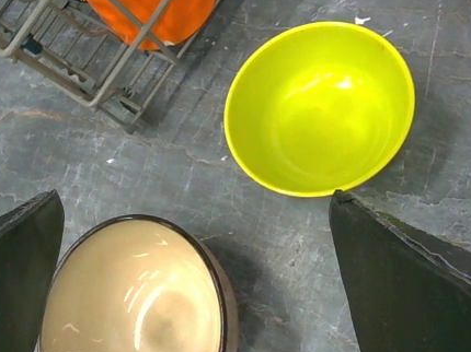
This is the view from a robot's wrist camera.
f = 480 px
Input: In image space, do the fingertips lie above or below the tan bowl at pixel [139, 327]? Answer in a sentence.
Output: In the image, the fingertips are above the tan bowl at pixel [139, 327].
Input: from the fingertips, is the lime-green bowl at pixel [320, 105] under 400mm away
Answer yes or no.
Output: Yes.
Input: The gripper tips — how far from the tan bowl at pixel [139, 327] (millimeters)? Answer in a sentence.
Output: The tan bowl at pixel [139, 327] is located 213mm from the end effector's fingertips.
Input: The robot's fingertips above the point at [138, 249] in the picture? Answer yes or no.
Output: Yes.
